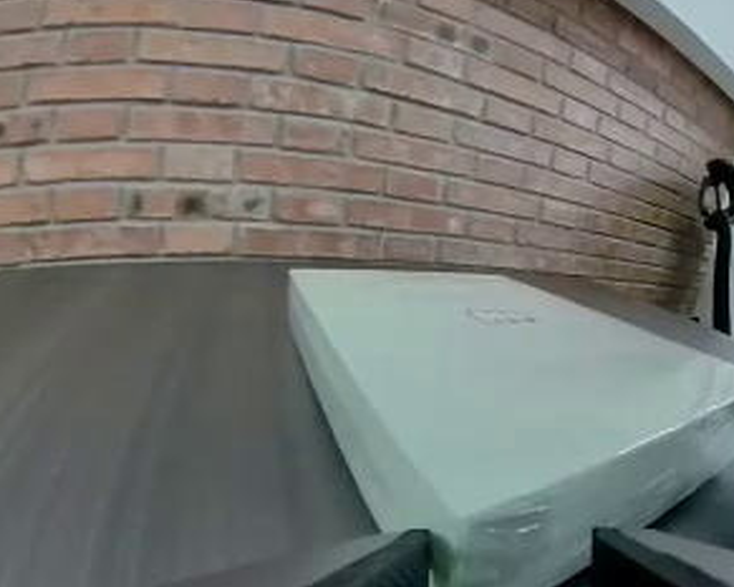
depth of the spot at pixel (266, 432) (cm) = 23
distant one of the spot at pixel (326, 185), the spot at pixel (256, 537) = spot at pixel (326, 185)
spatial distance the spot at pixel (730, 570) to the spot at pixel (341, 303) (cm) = 24
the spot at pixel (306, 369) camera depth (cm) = 31
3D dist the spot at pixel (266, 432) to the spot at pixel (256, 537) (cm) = 8
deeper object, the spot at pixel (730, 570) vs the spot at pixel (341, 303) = spot at pixel (341, 303)
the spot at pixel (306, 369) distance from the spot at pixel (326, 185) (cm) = 46
